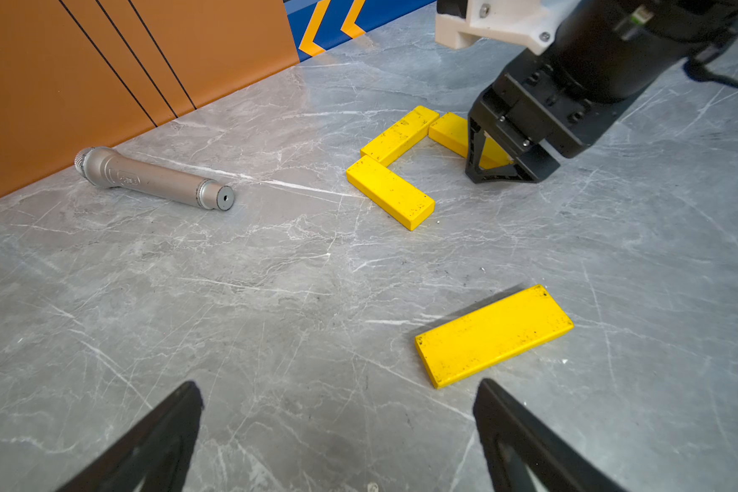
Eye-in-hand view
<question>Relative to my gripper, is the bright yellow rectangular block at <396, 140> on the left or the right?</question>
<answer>Right</answer>
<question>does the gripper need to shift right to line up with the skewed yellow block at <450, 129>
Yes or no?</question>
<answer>Yes</answer>
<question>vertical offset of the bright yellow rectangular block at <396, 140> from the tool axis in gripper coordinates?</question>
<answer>3.6cm up</answer>
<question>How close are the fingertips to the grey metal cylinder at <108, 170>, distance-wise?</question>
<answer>Approx. 39.0cm</answer>
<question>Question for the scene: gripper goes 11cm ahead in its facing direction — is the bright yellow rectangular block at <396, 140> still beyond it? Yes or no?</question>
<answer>Yes</answer>
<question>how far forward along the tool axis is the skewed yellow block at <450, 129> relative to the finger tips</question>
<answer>Approx. 23.9cm</answer>
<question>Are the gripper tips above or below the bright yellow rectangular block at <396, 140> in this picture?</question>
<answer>Below</answer>
